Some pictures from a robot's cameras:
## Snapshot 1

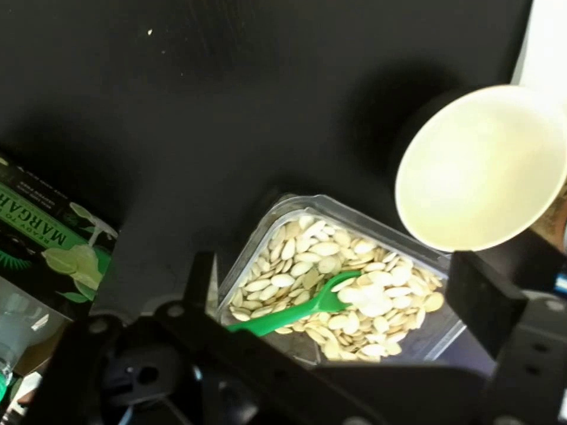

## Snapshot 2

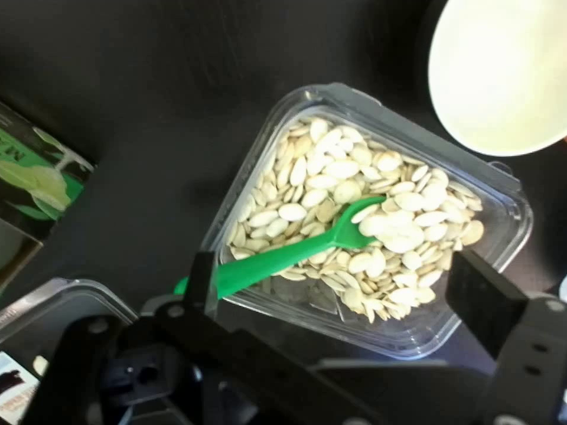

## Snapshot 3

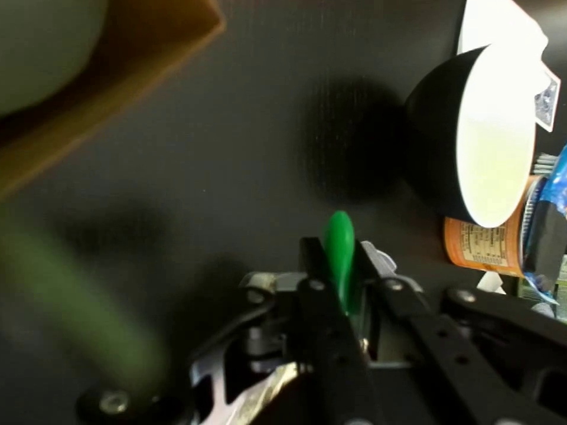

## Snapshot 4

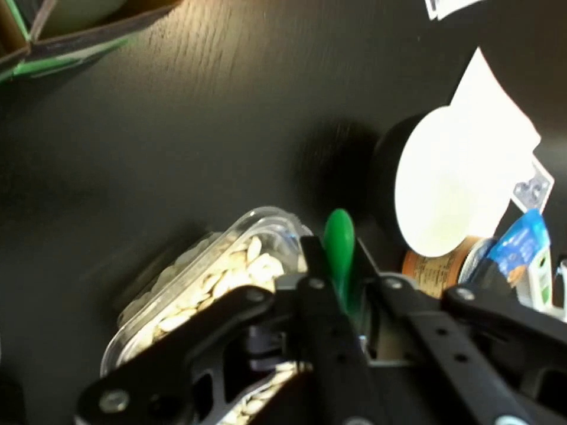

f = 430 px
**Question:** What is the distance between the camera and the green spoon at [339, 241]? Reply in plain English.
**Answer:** Close to 15.4 centimetres.

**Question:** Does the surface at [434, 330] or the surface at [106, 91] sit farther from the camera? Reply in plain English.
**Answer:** The surface at [106, 91] is deeper.

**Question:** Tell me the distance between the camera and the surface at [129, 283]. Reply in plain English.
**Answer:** Depth: 27.5 centimetres.

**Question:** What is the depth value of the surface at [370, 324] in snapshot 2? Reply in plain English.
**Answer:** Around 30.7 centimetres.

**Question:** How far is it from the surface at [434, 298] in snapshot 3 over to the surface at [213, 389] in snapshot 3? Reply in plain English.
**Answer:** Estimated: 32.1 centimetres.

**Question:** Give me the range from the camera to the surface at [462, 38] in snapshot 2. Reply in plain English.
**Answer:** That's 25.1 centimetres.

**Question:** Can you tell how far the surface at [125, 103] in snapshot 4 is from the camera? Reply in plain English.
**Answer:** It's about 26.0 centimetres away.

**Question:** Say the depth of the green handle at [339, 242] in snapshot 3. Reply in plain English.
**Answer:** Looks like 15.6 centimetres.

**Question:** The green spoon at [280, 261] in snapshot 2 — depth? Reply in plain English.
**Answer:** 24.9 centimetres or so.

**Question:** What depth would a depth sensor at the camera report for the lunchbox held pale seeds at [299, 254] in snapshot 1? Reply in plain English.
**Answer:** Looks like 31.7 centimetres.

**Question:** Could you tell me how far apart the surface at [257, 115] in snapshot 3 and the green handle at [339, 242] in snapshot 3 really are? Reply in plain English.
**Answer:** It comes to 10.3 centimetres.

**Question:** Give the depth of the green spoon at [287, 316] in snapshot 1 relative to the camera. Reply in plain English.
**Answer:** Close to 31.3 centimetres.

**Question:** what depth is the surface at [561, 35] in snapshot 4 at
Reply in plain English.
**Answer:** It's 56.3 centimetres away.

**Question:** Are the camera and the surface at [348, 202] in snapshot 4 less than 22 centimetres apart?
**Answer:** no

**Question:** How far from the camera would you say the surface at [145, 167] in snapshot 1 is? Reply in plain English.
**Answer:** Looks like 32.2 centimetres.

